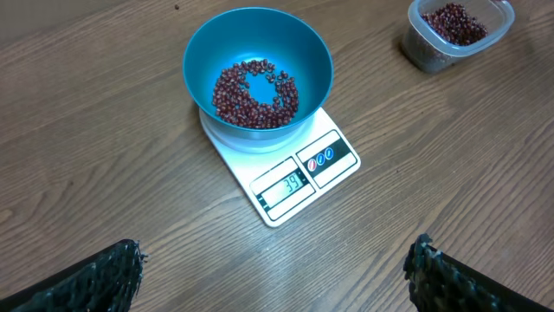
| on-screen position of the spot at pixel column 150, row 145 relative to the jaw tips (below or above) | above |
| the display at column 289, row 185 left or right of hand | right |
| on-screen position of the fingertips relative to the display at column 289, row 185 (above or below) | below |
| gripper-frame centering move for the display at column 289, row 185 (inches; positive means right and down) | [1, 5] |
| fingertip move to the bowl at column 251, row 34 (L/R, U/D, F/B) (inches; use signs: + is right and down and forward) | [-1, -2, 13] |
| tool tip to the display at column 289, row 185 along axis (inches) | 9 |
